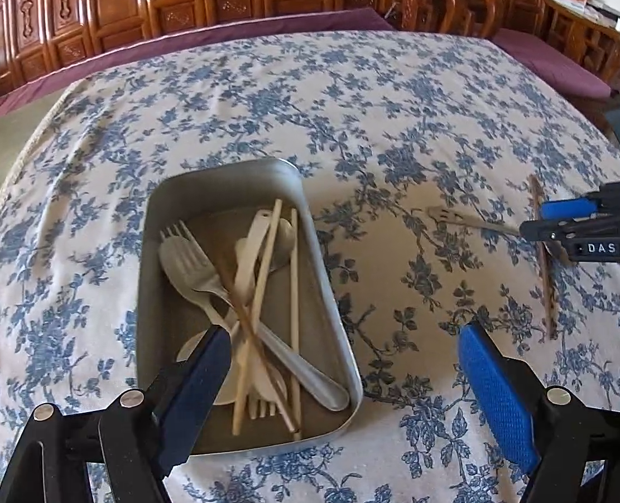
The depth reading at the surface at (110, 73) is 55.5 cm.
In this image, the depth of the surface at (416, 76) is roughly 48.0 cm.
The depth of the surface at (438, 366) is 21.9 cm.
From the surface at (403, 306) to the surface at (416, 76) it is 40.8 cm.
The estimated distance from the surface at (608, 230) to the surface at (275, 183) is 26.0 cm.
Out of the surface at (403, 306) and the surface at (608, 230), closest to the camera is the surface at (608, 230).
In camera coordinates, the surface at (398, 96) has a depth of 43.5 cm.
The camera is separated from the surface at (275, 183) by 28.5 cm.
